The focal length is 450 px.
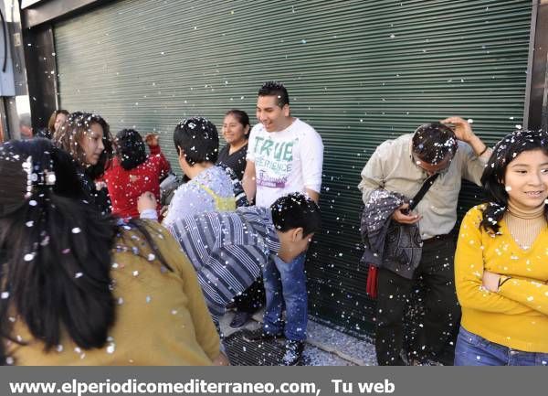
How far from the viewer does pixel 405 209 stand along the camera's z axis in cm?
287

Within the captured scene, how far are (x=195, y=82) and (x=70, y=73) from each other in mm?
3747

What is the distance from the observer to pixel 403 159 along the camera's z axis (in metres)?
2.93

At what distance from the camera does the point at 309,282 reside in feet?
14.2

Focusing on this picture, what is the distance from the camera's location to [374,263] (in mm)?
3035

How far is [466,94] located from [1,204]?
2.91 m

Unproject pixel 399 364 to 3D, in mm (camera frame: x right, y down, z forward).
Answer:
(896, 1186, 3209)

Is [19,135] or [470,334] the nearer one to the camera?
[470,334]

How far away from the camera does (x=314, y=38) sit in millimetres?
3939

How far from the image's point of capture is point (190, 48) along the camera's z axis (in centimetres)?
535

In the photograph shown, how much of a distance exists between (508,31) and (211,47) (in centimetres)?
317

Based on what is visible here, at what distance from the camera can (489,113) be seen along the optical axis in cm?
300

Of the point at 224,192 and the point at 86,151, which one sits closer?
the point at 224,192

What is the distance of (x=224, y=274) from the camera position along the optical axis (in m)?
1.71

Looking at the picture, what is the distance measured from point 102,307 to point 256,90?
383cm

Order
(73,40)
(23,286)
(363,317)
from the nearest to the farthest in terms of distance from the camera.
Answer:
1. (23,286)
2. (363,317)
3. (73,40)

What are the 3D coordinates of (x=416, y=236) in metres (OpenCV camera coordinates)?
(0.92, 0.25, 2.91)

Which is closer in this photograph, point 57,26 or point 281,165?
point 281,165

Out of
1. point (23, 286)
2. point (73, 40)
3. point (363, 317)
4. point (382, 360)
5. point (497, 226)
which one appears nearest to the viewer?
point (23, 286)

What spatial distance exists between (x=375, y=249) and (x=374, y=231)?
0.12m

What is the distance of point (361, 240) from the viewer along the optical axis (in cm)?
379

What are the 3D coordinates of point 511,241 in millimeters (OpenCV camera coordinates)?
(1106, 204, 2092)

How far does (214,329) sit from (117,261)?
471mm
